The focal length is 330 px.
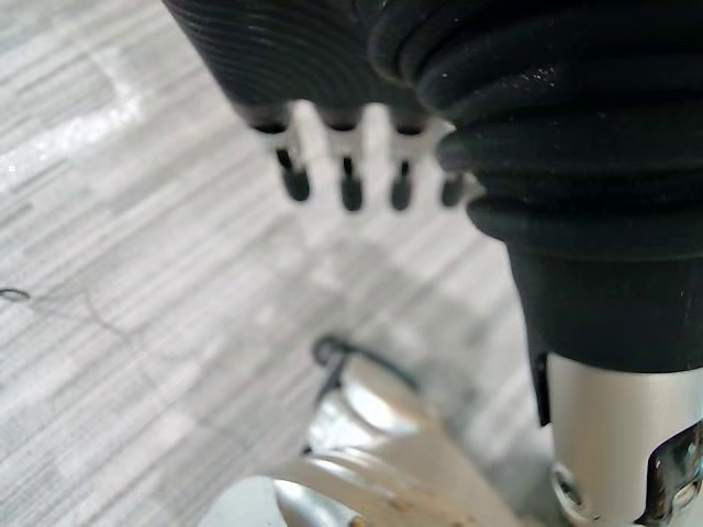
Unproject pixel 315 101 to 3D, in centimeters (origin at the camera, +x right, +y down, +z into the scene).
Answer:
(-1.4, -5.4, 10.4)

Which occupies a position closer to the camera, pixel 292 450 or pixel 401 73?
pixel 401 73

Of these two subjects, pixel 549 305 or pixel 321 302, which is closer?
pixel 549 305

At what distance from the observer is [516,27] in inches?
2.07

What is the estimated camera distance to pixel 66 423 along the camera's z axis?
1.538 ft

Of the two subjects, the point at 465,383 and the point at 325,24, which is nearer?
the point at 325,24

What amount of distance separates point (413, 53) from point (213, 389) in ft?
1.77

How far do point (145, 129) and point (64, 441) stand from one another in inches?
19.53

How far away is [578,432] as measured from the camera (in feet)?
0.32

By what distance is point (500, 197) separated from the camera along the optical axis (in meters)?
0.08

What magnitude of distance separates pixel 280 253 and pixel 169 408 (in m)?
0.28

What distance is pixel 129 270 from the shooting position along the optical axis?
20.24 inches

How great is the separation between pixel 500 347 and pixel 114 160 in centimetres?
71.6

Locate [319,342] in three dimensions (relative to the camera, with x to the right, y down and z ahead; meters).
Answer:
(-0.068, 0.108, 0.534)

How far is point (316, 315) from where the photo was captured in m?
0.54

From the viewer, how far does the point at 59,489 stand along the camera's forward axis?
45.4 centimetres

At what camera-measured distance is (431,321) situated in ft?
1.85

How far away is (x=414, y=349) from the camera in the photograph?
1.810ft

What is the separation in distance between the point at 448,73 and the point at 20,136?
769 millimetres

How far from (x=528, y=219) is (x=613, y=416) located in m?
0.06

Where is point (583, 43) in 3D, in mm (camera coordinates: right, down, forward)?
(33, -34, 49)
